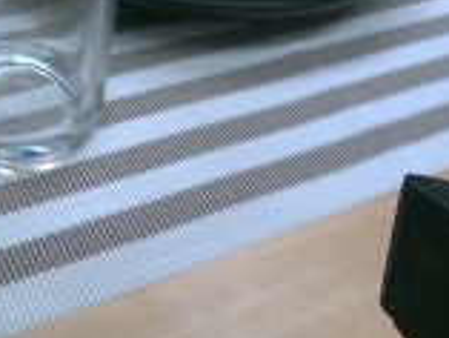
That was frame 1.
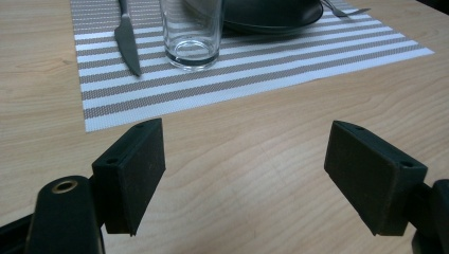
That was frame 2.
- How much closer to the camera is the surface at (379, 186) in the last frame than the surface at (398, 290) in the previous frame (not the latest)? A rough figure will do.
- 3cm.
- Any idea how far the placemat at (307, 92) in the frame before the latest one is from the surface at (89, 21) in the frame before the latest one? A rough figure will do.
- 10cm.
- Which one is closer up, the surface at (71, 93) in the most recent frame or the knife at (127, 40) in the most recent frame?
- The surface at (71, 93) in the most recent frame.
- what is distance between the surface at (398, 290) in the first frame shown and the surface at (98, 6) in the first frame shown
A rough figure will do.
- 10cm.
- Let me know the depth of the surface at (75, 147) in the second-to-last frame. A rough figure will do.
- 19cm.
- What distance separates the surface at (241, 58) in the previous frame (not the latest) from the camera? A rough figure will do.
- 25cm.
